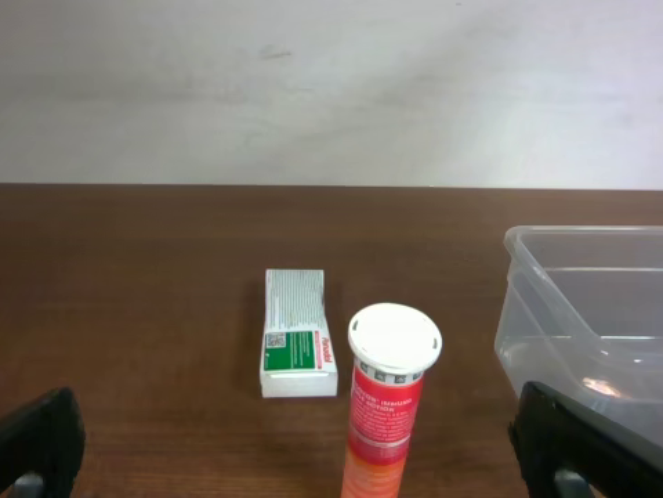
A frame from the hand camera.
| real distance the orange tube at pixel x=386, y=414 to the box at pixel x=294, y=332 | 158 mm |
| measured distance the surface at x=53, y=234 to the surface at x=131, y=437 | 310 mm |
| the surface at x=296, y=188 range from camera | 615 mm |
